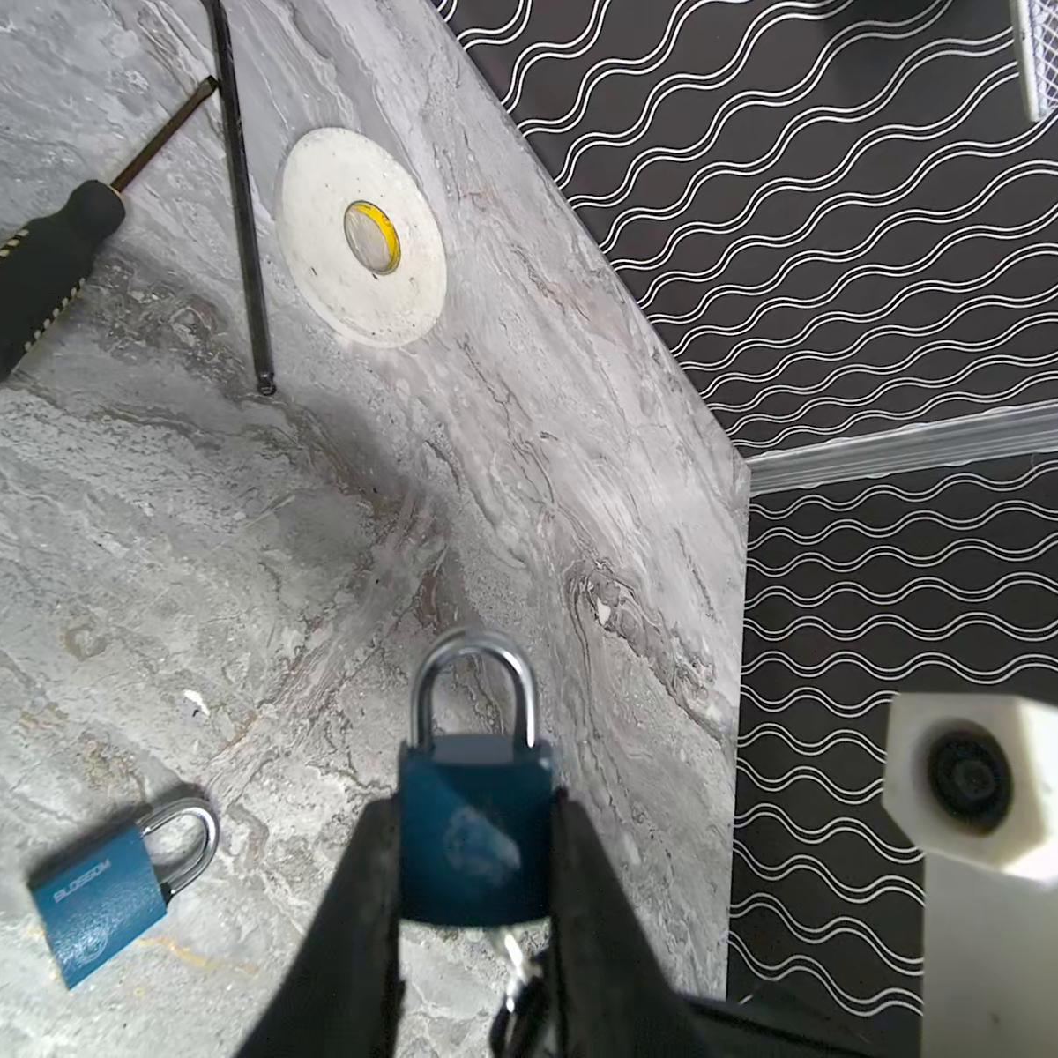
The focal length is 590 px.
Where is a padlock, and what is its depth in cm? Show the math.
Location: (472, 780)
Opposite edges: (398, 775), (553, 781)
Apparent span = sqrt((553 - 398)^2 + (781 - 775)^2) = 155 px
Actual span: about 2.3 cm
Distance = focal length * actual span / apparent span = 590 * 2.3 / 155 = 8.8 cm
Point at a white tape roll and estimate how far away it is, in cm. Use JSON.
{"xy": [361, 233], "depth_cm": 35.9}
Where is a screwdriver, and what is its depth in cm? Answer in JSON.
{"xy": [8, 302], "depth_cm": 20.4}
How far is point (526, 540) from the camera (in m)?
0.44
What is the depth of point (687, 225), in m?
0.58
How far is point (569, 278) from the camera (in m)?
0.53
